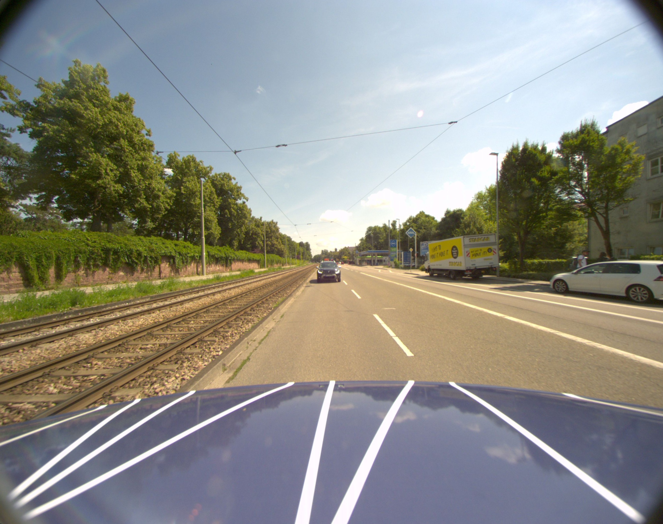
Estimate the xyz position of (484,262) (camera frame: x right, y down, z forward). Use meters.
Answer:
(11.26, -0.12, 17.25)

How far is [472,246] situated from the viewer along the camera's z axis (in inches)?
676

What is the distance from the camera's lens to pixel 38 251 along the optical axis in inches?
449

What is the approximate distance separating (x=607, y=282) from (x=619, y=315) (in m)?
2.89

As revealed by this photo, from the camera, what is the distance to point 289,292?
41.9 ft

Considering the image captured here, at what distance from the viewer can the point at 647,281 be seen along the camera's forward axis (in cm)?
771

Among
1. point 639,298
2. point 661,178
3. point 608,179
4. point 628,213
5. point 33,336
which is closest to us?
point 33,336

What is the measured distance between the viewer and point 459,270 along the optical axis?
1812cm

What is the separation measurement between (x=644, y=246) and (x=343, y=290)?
20080 mm

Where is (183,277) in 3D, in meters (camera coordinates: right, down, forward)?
(-14.07, 1.19, 21.97)

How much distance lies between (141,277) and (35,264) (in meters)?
6.09

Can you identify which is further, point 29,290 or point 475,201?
point 475,201

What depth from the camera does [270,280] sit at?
22.7 m

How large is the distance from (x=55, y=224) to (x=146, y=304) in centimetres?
7770

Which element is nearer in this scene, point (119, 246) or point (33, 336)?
point (33, 336)

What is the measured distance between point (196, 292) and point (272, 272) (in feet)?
70.8

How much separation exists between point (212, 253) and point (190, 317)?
22.1m

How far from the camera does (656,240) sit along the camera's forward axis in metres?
14.6

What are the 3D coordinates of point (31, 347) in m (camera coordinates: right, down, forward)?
(-6.58, 1.80, 5.08)

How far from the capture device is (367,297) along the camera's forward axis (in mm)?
10764

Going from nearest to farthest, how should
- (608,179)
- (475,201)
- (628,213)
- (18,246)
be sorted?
(18,246), (608,179), (628,213), (475,201)

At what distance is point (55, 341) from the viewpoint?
488cm

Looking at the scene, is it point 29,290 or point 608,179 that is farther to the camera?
point 608,179
